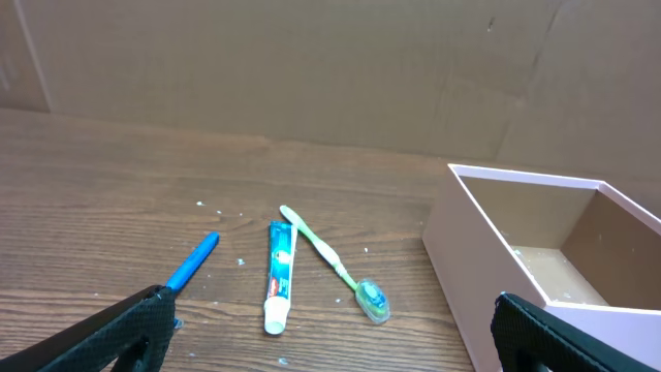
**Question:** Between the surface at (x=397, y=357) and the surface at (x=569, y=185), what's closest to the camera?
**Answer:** surface at (x=397, y=357)

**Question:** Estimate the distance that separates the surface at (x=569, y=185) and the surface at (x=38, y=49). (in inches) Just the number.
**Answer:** 30.6

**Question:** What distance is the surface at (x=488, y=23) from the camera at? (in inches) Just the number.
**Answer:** 20.8

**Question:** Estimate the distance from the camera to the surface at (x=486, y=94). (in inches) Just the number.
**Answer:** 23.2

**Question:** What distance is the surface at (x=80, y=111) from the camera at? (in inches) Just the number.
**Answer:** 22.7

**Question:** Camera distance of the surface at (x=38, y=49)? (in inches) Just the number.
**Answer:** 20.6

